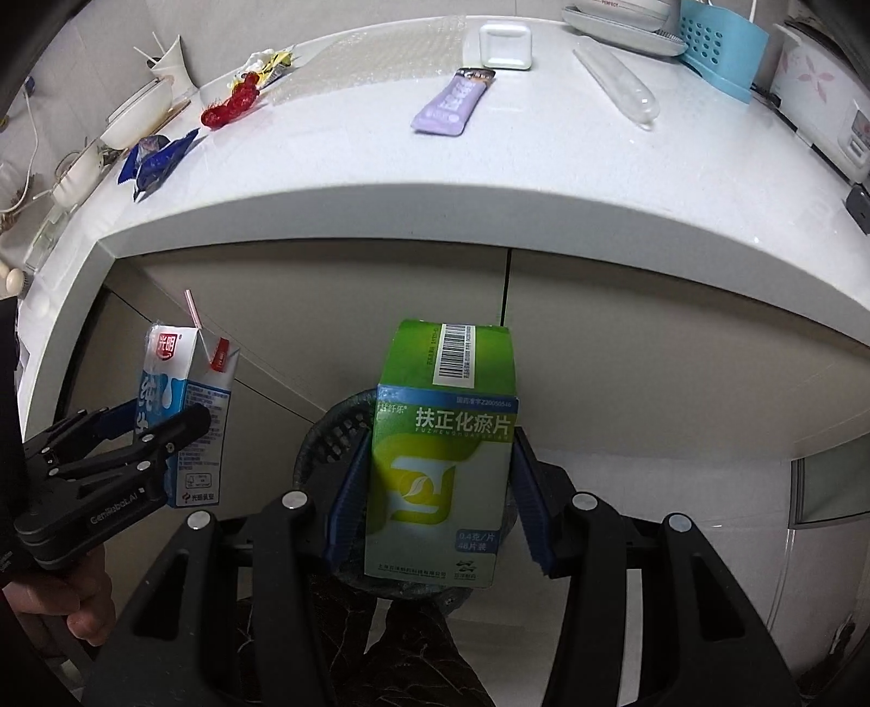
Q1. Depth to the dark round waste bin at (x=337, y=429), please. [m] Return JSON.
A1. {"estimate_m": 0.444}

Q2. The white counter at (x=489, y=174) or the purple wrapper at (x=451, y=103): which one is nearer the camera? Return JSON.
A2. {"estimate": "white counter"}

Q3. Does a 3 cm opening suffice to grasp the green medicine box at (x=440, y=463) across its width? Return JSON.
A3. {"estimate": false}

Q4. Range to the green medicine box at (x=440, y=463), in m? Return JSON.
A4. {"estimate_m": 0.106}

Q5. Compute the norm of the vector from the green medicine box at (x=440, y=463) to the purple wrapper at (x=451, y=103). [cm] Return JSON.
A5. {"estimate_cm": 18.4}

